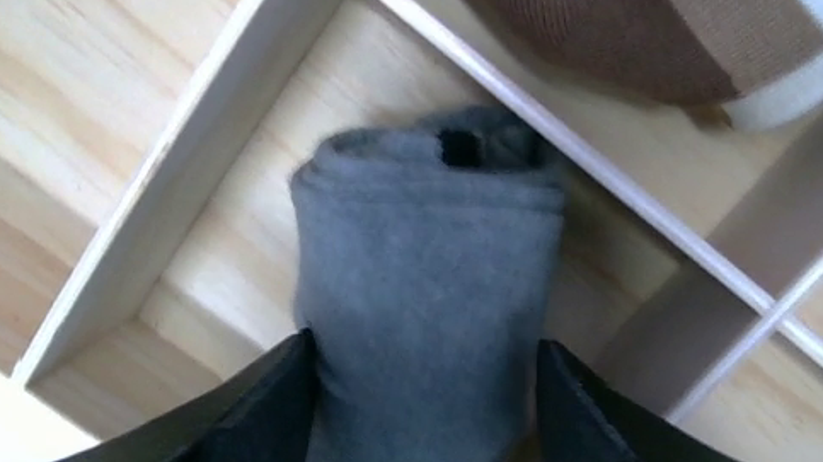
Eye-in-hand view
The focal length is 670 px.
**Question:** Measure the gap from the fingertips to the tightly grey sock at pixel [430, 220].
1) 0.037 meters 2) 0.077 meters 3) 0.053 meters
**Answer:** 1

